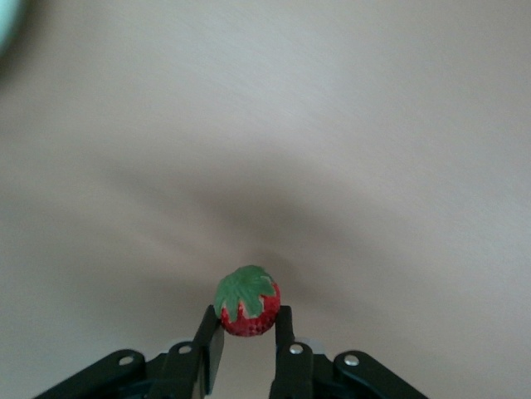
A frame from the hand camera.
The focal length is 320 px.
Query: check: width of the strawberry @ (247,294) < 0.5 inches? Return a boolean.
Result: false
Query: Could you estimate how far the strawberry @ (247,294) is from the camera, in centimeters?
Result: 14.6 centimeters
